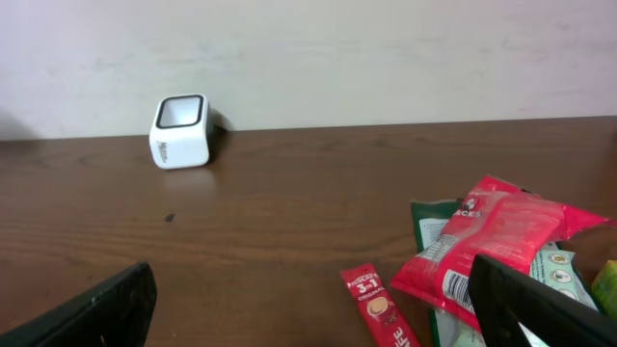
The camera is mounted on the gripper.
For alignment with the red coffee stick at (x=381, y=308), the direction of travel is right.
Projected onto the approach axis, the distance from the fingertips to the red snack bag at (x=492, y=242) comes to twelve centimetres.
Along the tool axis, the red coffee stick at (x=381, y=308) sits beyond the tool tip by twelve centimetres.
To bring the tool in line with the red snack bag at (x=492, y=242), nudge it right.
